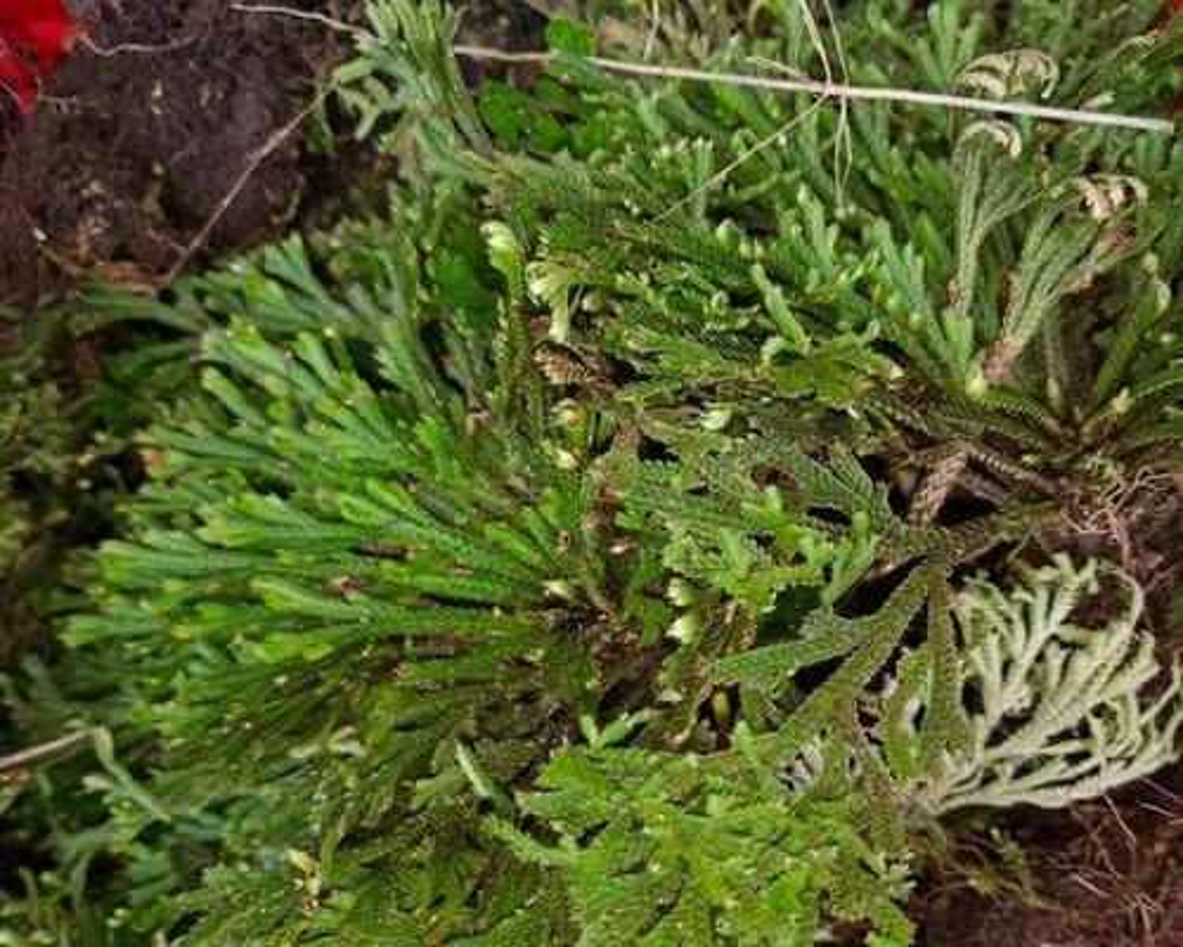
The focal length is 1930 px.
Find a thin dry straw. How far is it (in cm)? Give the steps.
Position in the image: (836, 88)
Opposite edges: (460, 46), (1169, 124)
Span in the image = sqrt((1169 - 460)^2 + (124 - 46)^2) = 713 px
Real span ≈ 11.0 cm
Depth = focal length * real span / span in the image = 1930 * 11.0 / 713 = 29.8 cm
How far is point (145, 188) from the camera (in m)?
0.392
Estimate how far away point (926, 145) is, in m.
0.339
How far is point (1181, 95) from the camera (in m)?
0.323
